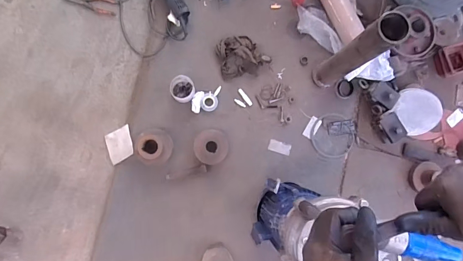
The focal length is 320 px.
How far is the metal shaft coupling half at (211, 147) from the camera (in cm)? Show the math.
Opposite edges: (211, 129), (211, 165)
Physical size ≈ 12.3 cm
Size in the image = 165 - 129 = 36 px
Distance from the camera = focal length · physical size / size in the image = 320 · 12.3 / 36 = 109.3 cm
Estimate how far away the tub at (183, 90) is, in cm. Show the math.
Opposite edges: (182, 74), (182, 103)
Physical size ≈ 9.6 cm
Size in the image = 103 - 74 = 29 px
Distance from the camera = focal length · physical size / size in the image = 320 · 9.6 / 29 = 105.9 cm
